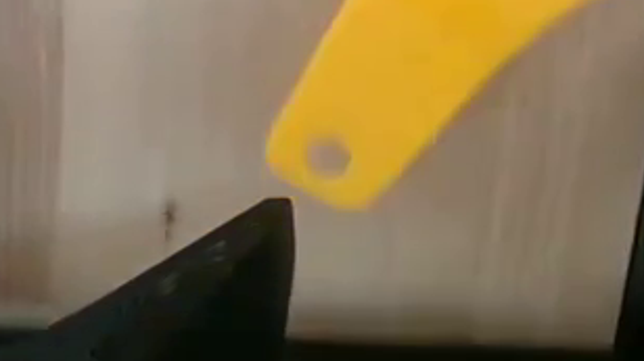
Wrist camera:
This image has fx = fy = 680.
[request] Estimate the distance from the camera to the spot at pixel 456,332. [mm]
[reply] Roughly 198 mm.
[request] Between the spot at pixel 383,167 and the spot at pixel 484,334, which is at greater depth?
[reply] I think the spot at pixel 484,334.
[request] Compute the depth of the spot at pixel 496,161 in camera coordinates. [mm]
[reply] Its depth is about 182 mm.
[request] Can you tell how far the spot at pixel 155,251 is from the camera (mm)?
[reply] About 190 mm.
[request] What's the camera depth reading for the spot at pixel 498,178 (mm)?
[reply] The depth is 184 mm.
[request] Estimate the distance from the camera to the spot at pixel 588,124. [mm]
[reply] 179 mm from the camera.
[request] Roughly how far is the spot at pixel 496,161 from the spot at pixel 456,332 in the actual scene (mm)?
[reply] It's about 52 mm.
